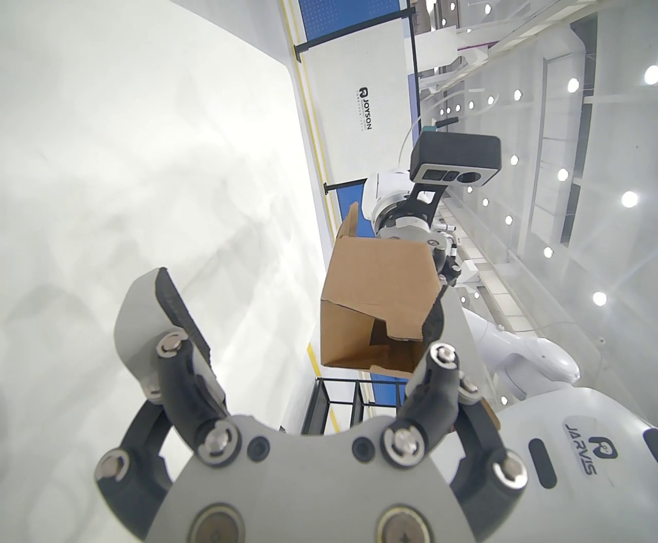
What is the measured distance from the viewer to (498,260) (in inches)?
214.80

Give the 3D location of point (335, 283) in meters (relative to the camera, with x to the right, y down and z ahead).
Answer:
(0.014, 0.005, 0.171)

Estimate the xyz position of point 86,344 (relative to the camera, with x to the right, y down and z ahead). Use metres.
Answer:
(-0.151, 0.046, 0.155)

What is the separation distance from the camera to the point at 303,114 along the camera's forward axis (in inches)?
102.25

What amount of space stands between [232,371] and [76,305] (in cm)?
19.6

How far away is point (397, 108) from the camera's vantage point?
246.0 centimetres

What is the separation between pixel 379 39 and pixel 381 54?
0.413 feet

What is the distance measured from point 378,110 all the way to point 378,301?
2.992 m

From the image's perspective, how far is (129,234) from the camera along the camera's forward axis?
0.191 m

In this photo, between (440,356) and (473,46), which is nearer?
(440,356)

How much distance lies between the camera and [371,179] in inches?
14.70

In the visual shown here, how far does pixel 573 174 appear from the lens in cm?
351.4

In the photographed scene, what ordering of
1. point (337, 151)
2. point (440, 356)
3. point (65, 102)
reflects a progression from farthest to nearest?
point (337, 151), point (65, 102), point (440, 356)

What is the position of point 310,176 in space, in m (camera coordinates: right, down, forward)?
(-0.043, -1.107, 2.741)

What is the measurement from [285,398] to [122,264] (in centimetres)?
37.3

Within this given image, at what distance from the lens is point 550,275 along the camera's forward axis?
424.3 cm

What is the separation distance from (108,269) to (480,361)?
0.229 metres

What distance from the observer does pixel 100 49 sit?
166mm

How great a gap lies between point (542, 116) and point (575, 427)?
5.760 metres

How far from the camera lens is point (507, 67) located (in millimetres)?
4280

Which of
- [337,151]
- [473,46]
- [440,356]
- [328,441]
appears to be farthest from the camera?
[473,46]

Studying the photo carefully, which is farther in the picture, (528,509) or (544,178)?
(544,178)
